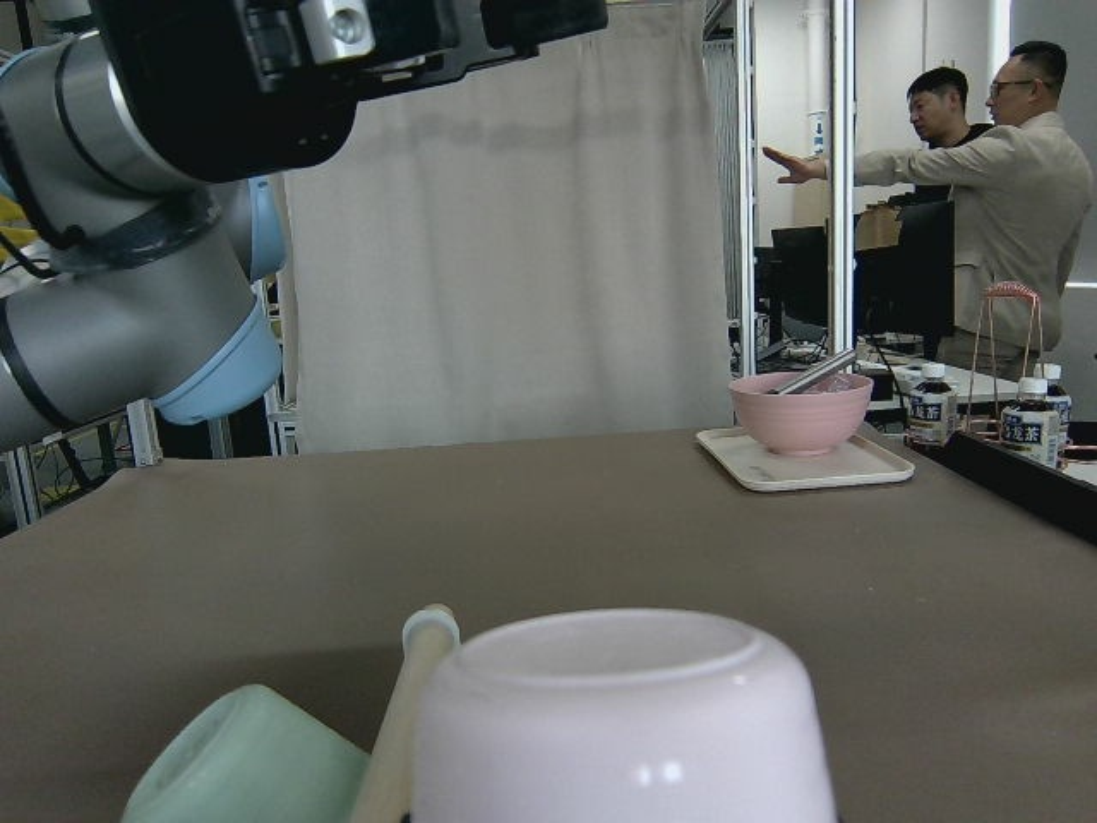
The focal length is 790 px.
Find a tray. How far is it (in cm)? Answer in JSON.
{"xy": [859, 462], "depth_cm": 105.4}
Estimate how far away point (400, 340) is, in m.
1.902
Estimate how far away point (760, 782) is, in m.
0.086
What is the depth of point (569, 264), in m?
1.871
